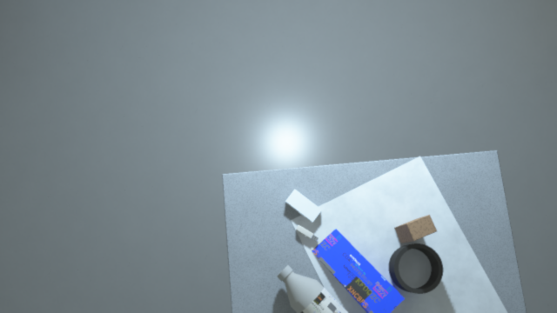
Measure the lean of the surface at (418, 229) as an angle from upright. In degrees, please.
90 deg.
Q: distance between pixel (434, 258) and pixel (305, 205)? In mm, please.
263 mm.
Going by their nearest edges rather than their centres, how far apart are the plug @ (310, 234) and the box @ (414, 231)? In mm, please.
153 mm.
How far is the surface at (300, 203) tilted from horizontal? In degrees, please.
1 deg.
